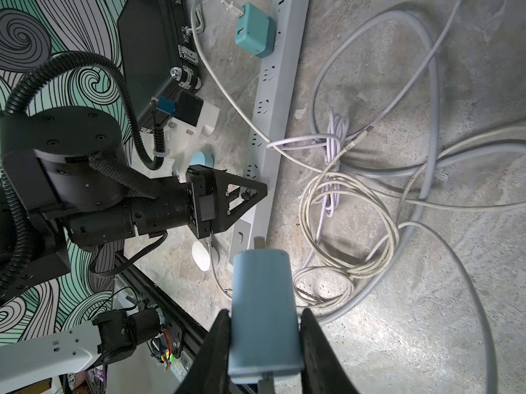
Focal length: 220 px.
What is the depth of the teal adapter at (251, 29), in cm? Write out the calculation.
Real size ≈ 5.3 cm
Endpoints: (237, 20), (274, 43)
Size in the image = √((274 − 237)² + (43 − 20)²) = 44 px
Depth = focal length × real size ÷ size in the image = 220 × 5.3 ÷ 44 = 26.5 cm
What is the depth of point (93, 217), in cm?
20.5
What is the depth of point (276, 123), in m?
0.308
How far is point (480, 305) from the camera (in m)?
0.205
